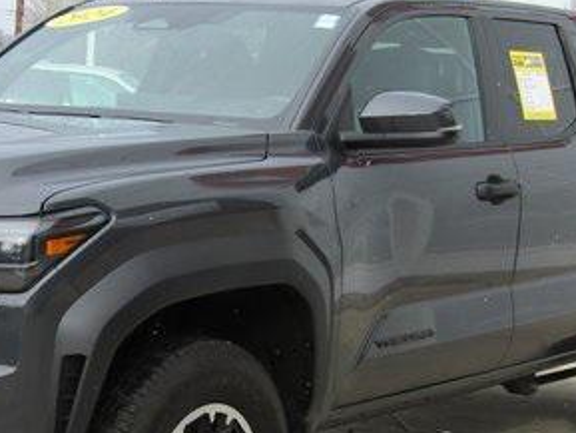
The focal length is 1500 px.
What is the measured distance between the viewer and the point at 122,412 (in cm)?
389

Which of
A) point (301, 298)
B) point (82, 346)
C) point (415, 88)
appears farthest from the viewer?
point (415, 88)

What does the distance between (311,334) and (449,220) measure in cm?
81

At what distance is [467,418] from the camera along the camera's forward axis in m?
7.12

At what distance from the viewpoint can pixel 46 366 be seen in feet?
12.0

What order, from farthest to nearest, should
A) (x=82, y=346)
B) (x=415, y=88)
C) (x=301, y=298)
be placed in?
(x=415, y=88), (x=301, y=298), (x=82, y=346)

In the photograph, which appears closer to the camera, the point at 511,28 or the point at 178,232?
the point at 178,232

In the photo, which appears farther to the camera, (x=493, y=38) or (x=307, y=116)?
(x=493, y=38)

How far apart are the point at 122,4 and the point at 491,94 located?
1.40 metres

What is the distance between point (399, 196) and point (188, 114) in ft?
2.37

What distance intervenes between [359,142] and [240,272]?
743mm

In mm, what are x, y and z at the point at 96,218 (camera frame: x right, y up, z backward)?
(-487, -5, -3796)

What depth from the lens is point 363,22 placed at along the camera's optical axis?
4970 mm

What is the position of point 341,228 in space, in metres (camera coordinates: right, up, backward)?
(0.16, -0.04, -4.57)

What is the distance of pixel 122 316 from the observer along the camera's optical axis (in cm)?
379

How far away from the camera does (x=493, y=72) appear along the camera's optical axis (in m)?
5.60

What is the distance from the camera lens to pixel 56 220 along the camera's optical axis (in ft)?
12.1

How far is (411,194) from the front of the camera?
487 cm

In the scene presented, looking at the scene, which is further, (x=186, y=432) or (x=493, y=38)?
(x=493, y=38)

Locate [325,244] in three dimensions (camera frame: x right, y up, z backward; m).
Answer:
(0.11, -0.08, -4.48)

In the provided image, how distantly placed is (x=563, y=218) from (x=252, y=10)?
1.43m

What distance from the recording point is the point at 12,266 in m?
3.63

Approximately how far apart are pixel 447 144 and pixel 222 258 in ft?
4.16
